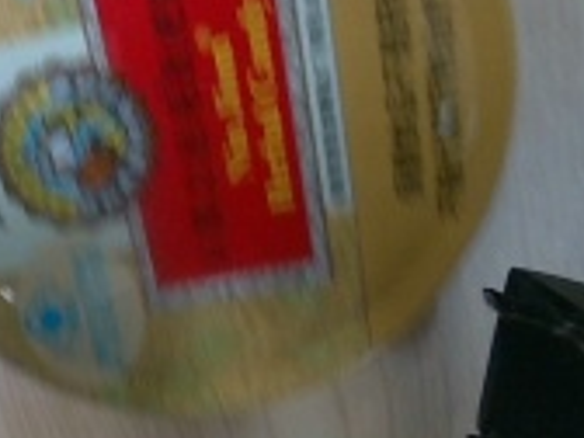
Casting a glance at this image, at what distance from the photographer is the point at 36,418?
0.374ft

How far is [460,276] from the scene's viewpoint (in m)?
0.12

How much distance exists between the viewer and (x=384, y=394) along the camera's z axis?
0.12 m

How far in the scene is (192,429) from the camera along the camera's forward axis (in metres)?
0.12

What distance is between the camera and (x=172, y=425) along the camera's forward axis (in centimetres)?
11.8

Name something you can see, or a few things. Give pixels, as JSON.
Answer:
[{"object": "round gold tin", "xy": [185, 119]}]

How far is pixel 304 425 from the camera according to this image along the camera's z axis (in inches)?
4.77

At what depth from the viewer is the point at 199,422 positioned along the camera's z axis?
0.388 feet
